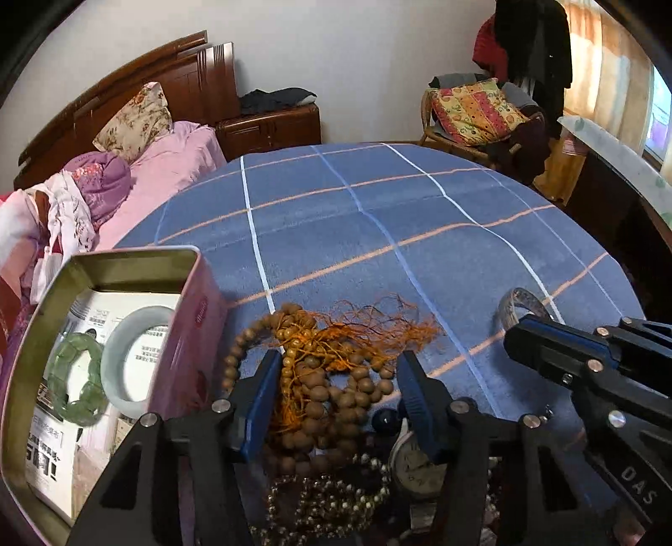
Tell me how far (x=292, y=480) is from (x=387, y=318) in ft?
0.33

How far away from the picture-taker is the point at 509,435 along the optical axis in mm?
60

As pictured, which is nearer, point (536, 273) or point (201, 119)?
point (536, 273)

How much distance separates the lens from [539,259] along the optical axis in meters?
0.17

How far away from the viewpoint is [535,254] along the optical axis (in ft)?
0.57

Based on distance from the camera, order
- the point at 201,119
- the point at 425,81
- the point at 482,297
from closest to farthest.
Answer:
the point at 482,297 < the point at 201,119 < the point at 425,81

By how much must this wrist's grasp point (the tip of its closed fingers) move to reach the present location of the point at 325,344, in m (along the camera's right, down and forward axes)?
(-0.006, -0.009, -0.010)

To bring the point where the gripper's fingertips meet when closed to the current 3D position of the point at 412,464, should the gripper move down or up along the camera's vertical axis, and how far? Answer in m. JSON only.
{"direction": "down", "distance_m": 0.040}

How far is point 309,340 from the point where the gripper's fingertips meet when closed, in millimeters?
20

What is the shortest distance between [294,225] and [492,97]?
131.3 centimetres

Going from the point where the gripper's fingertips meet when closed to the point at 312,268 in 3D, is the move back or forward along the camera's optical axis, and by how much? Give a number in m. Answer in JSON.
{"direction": "forward", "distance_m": 0.042}

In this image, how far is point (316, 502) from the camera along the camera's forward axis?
8.3 centimetres

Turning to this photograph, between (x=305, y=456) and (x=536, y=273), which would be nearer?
(x=305, y=456)

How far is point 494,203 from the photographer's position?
0.22 m

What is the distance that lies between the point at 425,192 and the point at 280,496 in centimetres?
26.0

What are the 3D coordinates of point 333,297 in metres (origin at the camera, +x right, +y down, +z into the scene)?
(-0.003, 0.004, 0.159)

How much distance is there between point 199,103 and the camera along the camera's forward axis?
95.3cm

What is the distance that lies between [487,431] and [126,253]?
208 millimetres

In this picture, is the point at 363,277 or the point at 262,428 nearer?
the point at 262,428

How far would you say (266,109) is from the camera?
1.09 metres

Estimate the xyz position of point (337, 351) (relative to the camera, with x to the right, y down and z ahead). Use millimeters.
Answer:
(0, 29, 120)

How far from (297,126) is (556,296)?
1.34m

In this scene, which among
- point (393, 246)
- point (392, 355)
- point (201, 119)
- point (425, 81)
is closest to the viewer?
point (392, 355)

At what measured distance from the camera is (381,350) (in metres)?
0.13

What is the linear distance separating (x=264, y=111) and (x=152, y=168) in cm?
67.4

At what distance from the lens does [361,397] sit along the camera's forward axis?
0.11 meters

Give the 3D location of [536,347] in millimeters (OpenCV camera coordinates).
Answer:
(87, 25, 87)
